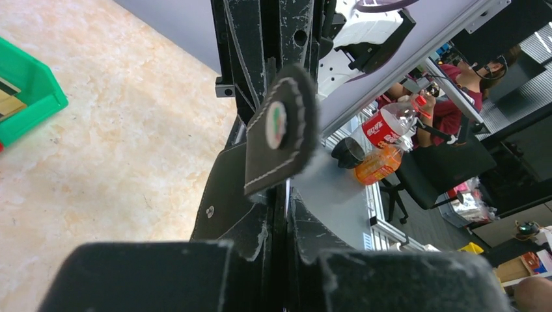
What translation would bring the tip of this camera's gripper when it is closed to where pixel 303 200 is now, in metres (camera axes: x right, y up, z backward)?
(0.060, -0.100, -0.609)

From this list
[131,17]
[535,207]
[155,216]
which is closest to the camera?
[155,216]

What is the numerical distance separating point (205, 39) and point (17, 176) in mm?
596

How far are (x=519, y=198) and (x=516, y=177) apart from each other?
1.008 feet

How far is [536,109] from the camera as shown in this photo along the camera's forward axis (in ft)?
12.78

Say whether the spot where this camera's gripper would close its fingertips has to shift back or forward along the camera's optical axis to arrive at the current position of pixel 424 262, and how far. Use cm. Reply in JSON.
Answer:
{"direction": "back", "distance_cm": 11.7}

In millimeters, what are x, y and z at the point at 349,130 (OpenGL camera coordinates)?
(276, 100, -1120)

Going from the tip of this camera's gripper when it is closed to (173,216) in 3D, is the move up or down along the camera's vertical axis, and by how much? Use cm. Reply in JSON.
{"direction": "down", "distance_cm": 9.0}

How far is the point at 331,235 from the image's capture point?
3.29 inches

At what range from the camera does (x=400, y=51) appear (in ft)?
2.60

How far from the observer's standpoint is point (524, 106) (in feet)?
13.04

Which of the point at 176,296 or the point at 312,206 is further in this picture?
the point at 312,206

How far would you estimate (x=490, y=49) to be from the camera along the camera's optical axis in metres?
0.83

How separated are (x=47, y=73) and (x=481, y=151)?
2.87 m

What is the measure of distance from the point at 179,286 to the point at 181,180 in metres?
0.56

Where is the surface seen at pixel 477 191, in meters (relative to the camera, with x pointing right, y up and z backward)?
(2.621, -0.471, -3.705)

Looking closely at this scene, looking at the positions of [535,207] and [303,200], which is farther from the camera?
[535,207]

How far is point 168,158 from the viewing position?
1.870 ft

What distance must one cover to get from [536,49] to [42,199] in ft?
18.12

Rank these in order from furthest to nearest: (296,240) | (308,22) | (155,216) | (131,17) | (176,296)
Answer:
1. (131,17)
2. (155,216)
3. (308,22)
4. (296,240)
5. (176,296)

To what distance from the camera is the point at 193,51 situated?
84.7 cm

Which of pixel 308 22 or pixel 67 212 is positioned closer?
pixel 308 22

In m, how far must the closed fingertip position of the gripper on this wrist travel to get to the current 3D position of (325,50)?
0.23

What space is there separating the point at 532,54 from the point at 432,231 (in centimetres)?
310.7

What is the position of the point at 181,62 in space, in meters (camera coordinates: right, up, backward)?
(-0.269, 0.257, -0.764)

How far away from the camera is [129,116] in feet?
1.85

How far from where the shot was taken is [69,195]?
1.384 ft
